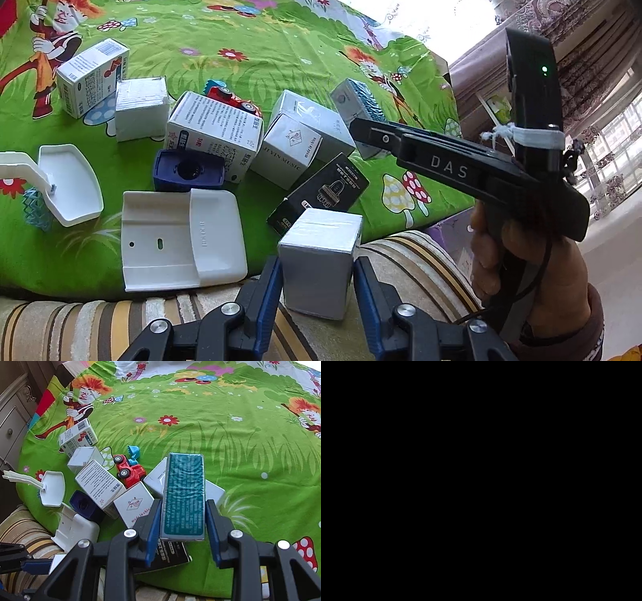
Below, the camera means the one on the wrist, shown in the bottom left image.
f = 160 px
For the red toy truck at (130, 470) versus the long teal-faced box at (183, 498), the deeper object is the red toy truck.
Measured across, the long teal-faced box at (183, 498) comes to 0.031 m.
